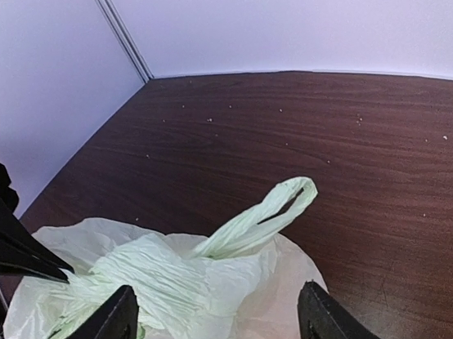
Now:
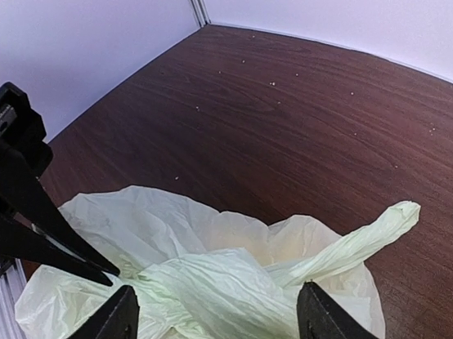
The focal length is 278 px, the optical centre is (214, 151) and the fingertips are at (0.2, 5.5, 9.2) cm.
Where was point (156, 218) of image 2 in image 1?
[103, 235]
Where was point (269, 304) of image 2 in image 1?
[170, 269]
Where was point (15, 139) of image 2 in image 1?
out of view
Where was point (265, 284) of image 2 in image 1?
[167, 255]
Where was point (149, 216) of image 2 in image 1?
[97, 235]
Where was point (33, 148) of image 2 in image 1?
[3, 191]
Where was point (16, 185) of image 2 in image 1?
out of view
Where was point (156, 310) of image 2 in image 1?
[95, 291]
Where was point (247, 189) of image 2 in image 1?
[195, 214]
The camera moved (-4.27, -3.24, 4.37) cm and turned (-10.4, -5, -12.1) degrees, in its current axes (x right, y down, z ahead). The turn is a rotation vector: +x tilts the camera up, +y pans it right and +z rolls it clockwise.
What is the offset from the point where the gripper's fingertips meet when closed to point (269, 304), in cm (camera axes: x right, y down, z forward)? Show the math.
Same point in image 1: (170, 269)
Lens distortion: too large to triangulate
Depth ≈ 11.2 cm
Right of the camera ≈ 2.5 cm
Down from the camera ≈ 7.0 cm
From the fingertips = (right, down, depth) - fingertips = (2.5, 7.0, 11.2) - (0.2, 5.5, 9.2) = (2.3, 1.5, 2.0) cm
Between the fingers? no
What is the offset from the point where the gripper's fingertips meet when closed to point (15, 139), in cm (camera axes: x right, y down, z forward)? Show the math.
Same point in image 1: out of view, so can't triangulate
Depth ≈ 12.8 cm
Right of the camera ≈ -11.1 cm
Down from the camera ≈ -0.7 cm
From the fingertips = (right, down, depth) - fingertips = (-11.1, -0.7, 12.8) - (0.2, 5.5, 9.2) = (-11.3, -6.2, 3.6) cm
Between the fingers? no
